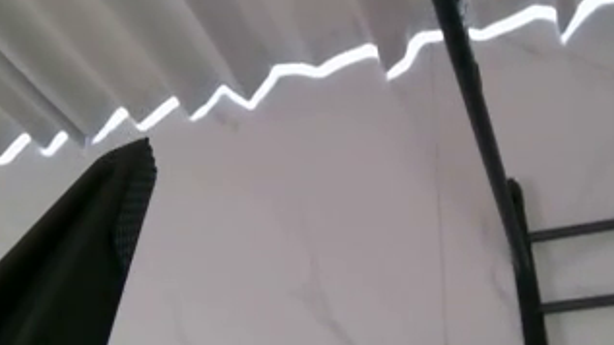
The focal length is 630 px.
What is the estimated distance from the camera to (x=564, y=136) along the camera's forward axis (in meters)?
1.233

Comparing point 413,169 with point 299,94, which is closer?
point 413,169

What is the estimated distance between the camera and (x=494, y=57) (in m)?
1.414

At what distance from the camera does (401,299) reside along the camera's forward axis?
1.157 meters

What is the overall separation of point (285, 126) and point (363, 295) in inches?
19.92

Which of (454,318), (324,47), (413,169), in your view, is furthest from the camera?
(324,47)

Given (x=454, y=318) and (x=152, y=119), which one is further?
(x=152, y=119)

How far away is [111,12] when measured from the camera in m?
1.457

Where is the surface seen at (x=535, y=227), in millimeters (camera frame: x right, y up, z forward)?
(424, -103, 1143)

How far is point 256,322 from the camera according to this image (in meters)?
1.248

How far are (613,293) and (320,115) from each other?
2.491 feet

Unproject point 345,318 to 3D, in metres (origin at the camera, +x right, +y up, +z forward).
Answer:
(0.075, -0.275, 1.180)

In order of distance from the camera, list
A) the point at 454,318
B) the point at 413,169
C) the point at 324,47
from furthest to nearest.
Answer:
the point at 324,47
the point at 413,169
the point at 454,318

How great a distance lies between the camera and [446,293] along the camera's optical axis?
1131 millimetres

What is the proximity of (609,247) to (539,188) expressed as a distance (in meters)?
0.175

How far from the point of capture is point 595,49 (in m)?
1.320

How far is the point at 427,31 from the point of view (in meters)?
1.494

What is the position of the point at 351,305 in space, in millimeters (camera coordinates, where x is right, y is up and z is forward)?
(87, -252, 1191)

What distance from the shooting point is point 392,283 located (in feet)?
3.881

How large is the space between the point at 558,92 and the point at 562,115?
0.207 feet

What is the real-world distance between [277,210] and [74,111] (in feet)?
2.309

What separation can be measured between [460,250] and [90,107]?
1.085 m

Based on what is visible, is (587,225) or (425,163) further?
(425,163)
